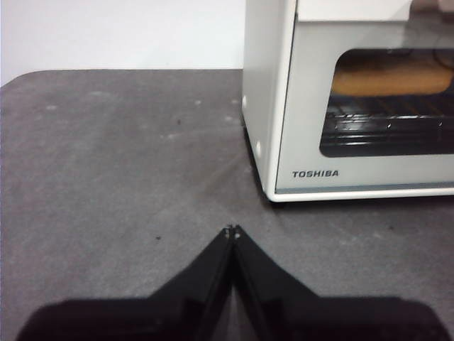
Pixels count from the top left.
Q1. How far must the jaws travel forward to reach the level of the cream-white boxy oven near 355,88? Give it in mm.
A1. 138 millimetres.

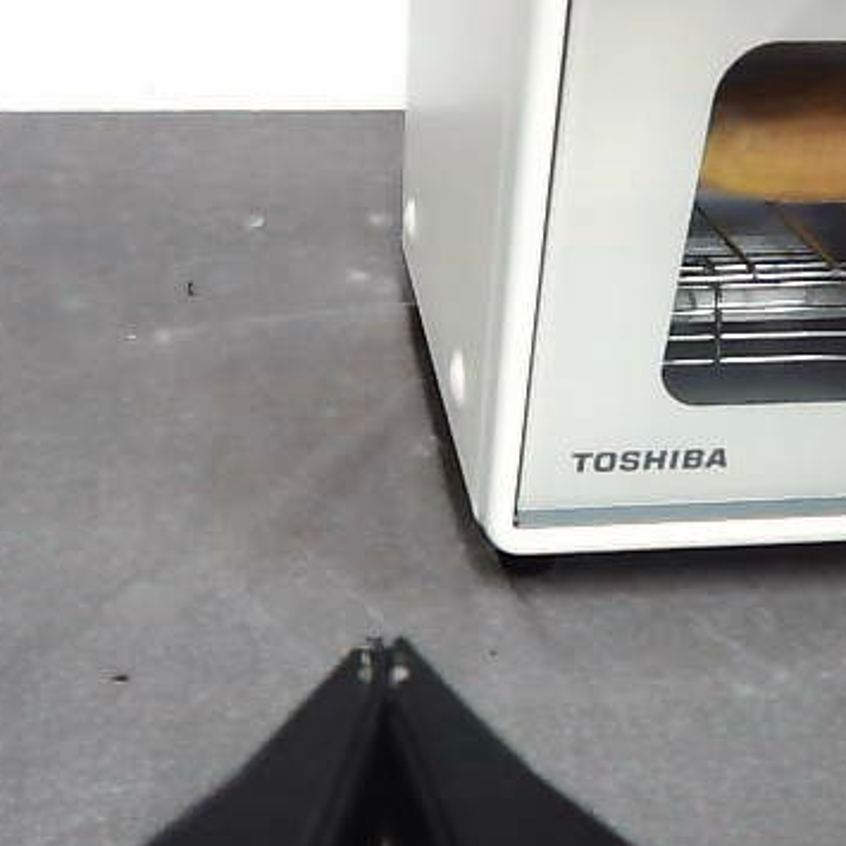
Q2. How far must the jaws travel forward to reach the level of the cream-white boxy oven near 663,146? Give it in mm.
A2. 132 millimetres.

